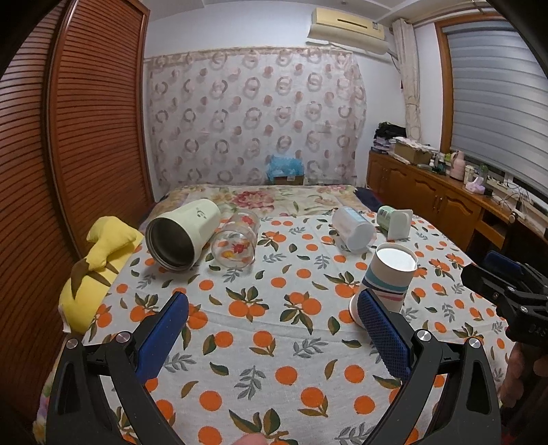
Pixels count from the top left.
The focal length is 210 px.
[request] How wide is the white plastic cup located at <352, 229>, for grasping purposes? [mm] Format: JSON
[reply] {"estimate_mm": 56}
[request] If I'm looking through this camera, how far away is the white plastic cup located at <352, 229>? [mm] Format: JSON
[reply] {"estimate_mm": 331}
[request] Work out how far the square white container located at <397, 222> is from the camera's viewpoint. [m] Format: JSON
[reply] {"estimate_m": 0.371}
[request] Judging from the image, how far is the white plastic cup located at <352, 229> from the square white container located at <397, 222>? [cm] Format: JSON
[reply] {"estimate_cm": 12.6}
